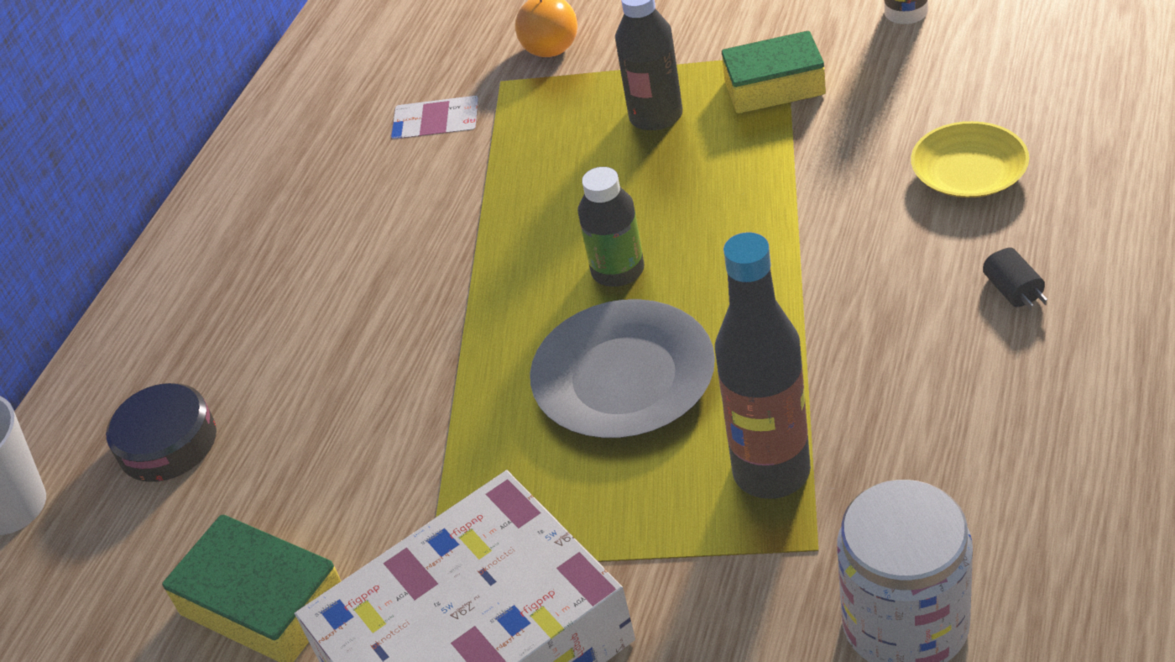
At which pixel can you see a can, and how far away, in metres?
(161, 432), 1.275 metres

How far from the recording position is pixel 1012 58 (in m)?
1.495

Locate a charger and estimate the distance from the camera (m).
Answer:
(1015, 278), 1.259 m

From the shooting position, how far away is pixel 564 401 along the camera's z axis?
4.134 ft

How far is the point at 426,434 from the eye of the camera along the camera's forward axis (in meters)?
1.275

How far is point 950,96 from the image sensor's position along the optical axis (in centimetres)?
147.1

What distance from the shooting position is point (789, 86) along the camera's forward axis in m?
1.483

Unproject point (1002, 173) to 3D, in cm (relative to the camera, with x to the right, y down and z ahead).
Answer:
(36.7, -13.9, 137.9)

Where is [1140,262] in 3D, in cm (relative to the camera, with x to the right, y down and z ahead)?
(45.5, -5.6, 128.5)

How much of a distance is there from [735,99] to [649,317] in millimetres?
287

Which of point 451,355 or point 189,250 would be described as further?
point 189,250

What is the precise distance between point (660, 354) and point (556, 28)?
17.40 inches

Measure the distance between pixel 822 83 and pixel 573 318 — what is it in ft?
1.203

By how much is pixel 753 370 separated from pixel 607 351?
9.71 inches

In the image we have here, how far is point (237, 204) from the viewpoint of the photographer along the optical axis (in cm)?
152.5

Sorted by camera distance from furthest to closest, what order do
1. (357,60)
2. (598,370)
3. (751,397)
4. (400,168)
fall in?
1. (357,60)
2. (400,168)
3. (598,370)
4. (751,397)

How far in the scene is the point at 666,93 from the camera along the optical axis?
147.5cm

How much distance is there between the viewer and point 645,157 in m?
1.475

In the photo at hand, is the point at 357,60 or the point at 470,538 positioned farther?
the point at 357,60
